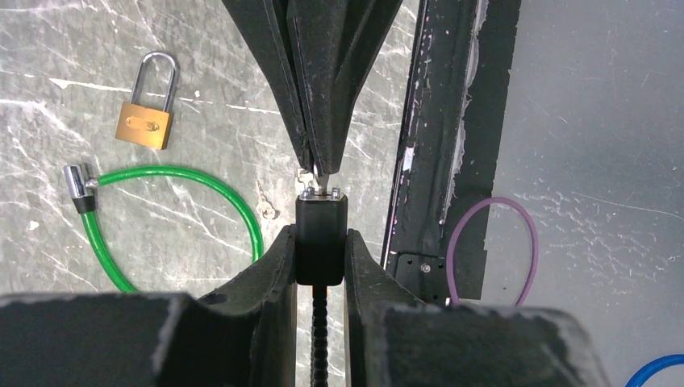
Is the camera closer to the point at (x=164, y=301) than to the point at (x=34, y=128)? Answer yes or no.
yes

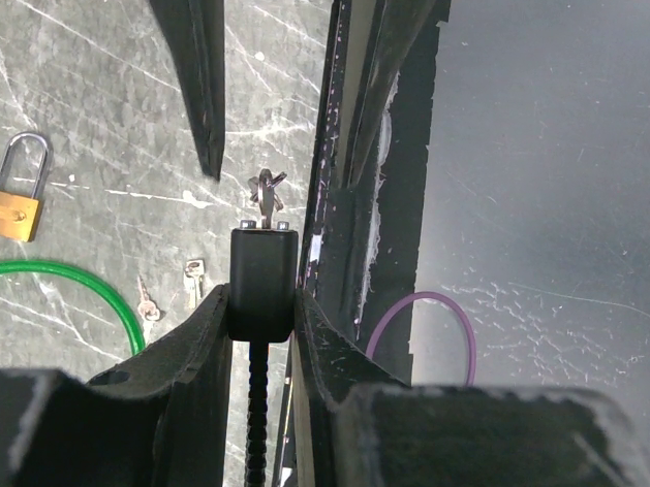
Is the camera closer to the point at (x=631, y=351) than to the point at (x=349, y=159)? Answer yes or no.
no

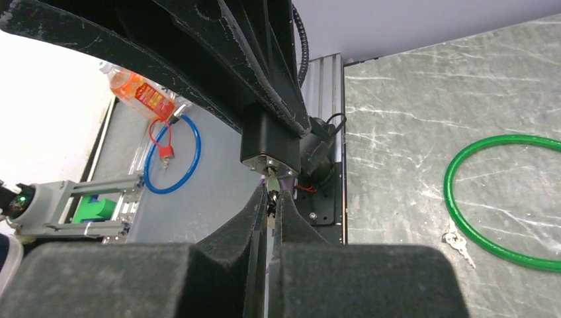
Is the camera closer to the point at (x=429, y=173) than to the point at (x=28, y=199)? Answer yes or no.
yes

